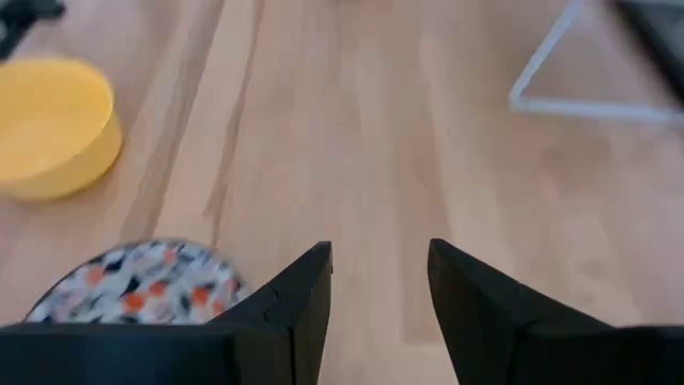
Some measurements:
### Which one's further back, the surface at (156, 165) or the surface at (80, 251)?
The surface at (156, 165)

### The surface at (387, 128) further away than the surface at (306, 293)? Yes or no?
Yes

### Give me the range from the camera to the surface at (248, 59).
Around 371 mm

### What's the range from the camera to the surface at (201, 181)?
Around 289 mm

